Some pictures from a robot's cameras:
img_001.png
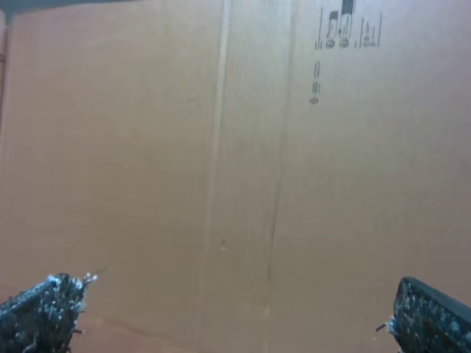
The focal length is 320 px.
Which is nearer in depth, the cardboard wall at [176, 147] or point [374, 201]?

point [374, 201]

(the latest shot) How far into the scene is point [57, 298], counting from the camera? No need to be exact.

0.09 m

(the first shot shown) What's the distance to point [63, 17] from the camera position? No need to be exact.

0.80 m

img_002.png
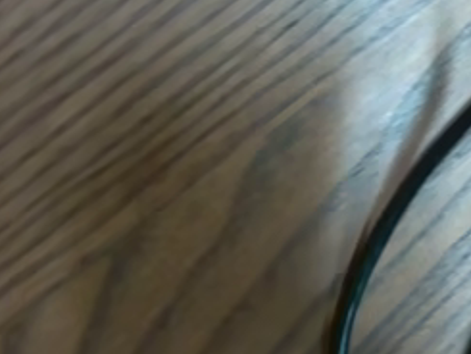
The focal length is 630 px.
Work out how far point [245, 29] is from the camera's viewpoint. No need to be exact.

0.15 m

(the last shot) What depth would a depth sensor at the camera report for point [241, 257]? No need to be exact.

0.16 m

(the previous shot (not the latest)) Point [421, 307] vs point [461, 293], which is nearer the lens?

point [421, 307]

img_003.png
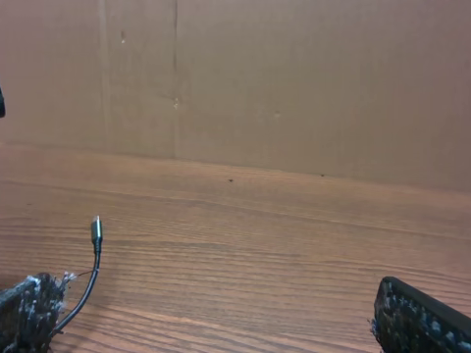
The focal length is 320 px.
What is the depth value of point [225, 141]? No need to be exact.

0.62 m

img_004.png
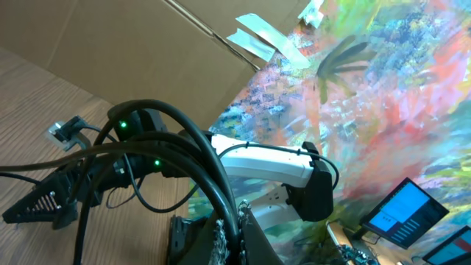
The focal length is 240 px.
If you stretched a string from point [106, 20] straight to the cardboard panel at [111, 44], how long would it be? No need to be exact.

0.07 m

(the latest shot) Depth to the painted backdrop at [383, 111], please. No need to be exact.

1.13 m

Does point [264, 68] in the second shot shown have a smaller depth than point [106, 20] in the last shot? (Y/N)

Y

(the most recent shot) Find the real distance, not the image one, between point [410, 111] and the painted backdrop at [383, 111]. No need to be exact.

0.15 m

